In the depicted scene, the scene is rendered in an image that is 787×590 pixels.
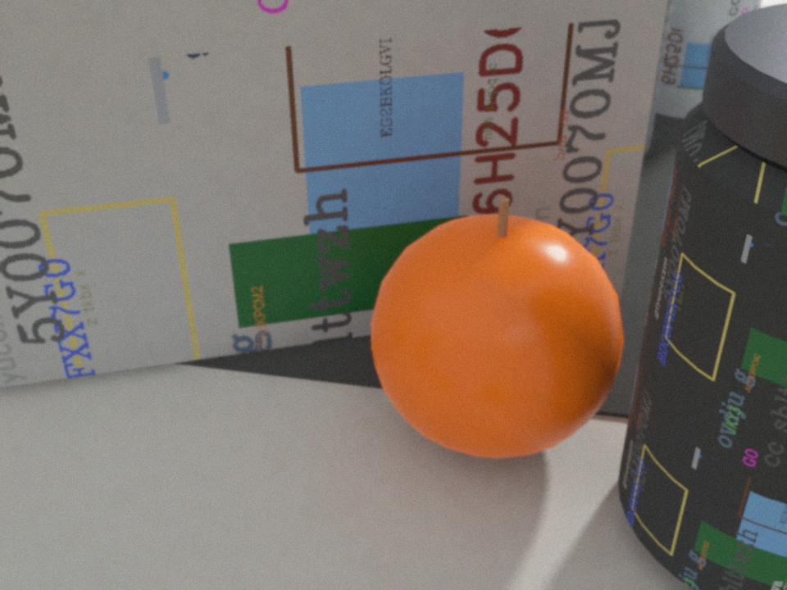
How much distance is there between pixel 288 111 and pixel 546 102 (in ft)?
0.250

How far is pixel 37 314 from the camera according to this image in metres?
0.270

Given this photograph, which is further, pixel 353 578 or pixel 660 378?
pixel 353 578

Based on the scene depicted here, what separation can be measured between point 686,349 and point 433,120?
0.110m

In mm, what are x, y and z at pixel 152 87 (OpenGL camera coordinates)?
(-63, 55, -242)

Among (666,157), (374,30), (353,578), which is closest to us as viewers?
(353,578)

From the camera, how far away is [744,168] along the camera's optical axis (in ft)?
0.544

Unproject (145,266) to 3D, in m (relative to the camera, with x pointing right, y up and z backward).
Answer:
(-0.073, 0.008, -0.270)

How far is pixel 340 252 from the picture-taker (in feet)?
0.928

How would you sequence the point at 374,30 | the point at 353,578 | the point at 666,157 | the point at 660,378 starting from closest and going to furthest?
the point at 660,378 < the point at 353,578 < the point at 374,30 < the point at 666,157

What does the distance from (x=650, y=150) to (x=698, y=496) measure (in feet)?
0.834

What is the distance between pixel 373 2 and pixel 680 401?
129mm

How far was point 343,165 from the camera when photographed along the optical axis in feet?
0.876

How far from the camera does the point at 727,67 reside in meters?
0.166

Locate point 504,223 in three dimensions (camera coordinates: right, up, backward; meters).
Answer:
(0.028, 0.018, -0.230)

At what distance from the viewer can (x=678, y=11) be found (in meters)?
0.428

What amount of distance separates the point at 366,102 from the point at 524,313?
0.080m

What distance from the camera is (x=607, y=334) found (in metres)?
0.229

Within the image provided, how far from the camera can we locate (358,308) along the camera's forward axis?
11.64 inches

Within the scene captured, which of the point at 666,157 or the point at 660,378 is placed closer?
the point at 660,378

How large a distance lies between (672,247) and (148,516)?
14.8 cm

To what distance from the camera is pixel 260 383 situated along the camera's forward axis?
0.286m

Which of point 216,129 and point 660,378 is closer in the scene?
point 660,378
